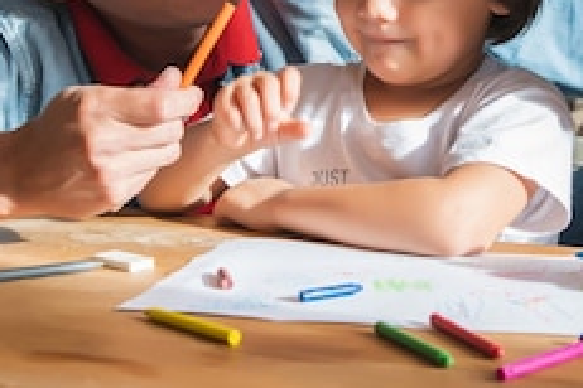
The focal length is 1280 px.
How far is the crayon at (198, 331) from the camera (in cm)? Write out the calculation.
Opposite edges: (144, 311), (241, 340)
True size ≈ 6.1 cm
Size in the image = sqrt((241 - 144)^2 + (340 - 311)^2) = 101 px
Distance from the camera = focal length * true size / size in the image = 1280 * 6.1 / 101 = 77.3 cm
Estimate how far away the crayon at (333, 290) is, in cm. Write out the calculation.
Opposite edges: (296, 297), (363, 287)
True size ≈ 4.5 cm
Size in the image = sqrt((363 - 296)^2 + (297 - 287)^2) = 68 px
Distance from the camera = focal length * true size / size in the image = 1280 * 4.5 / 68 = 84.7 cm
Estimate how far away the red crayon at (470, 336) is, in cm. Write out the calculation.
Opposite edges: (429, 317), (502, 357)
True size ≈ 4.9 cm
Size in the image = sqrt((502 - 429)^2 + (357 - 317)^2) = 83 px
Distance from the camera = focal length * true size / size in the image = 1280 * 4.9 / 83 = 75.6 cm
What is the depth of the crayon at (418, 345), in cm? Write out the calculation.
Opposite edges: (374, 324), (452, 365)
True size ≈ 5.0 cm
Size in the image = sqrt((452 - 374)^2 + (365 - 324)^2) = 88 px
Distance from the camera = focal length * true size / size in the image = 1280 * 5.0 / 88 = 72.7 cm
